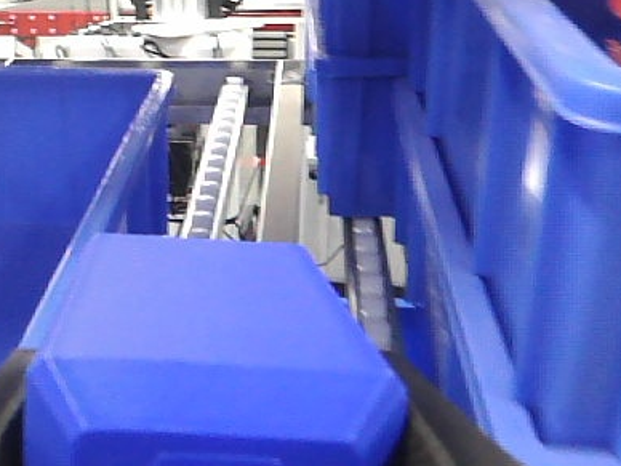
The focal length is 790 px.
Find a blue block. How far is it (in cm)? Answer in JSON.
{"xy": [207, 383], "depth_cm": 8.9}
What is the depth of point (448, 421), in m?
0.095
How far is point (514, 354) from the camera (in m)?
0.327
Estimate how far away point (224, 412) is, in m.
0.085
